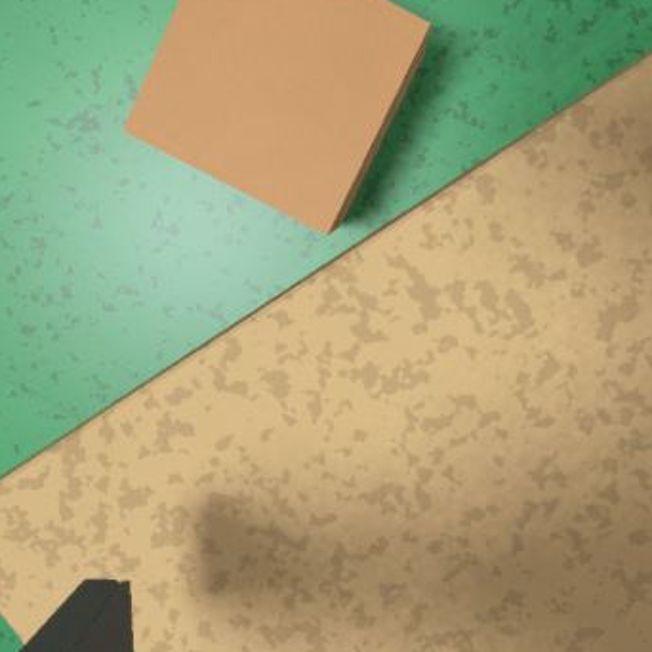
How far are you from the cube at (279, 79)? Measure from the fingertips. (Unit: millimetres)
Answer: 92 millimetres
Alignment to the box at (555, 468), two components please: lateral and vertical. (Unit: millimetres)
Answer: 29 millimetres to the right, then 16 millimetres up
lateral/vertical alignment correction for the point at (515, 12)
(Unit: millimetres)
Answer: 23 millimetres to the right, then 99 millimetres up
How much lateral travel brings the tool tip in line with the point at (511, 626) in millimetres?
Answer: 22 millimetres to the right
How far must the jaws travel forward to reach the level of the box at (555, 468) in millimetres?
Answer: 40 millimetres
